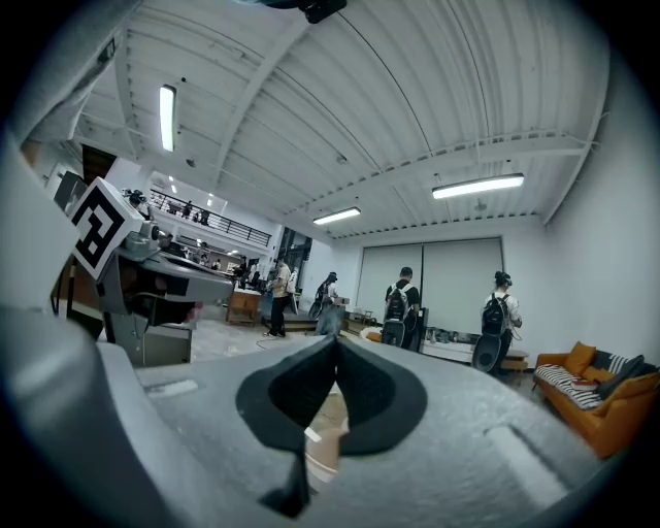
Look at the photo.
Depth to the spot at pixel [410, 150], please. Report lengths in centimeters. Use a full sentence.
The estimated depth of the spot at pixel [410, 150] from the camera is 162.5 centimeters.

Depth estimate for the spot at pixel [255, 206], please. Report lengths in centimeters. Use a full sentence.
In camera coordinates, the spot at pixel [255, 206] has a depth of 360.4 centimeters.

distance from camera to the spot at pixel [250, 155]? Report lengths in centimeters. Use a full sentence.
The camera sees the spot at pixel [250, 155] at a depth of 208.7 centimeters.

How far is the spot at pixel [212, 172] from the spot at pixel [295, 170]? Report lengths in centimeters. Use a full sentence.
The spot at pixel [295, 170] lies at a distance from the spot at pixel [212, 172] of about 179.9 centimeters.

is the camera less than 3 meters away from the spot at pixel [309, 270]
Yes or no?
no

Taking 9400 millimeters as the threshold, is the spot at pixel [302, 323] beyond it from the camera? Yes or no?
no

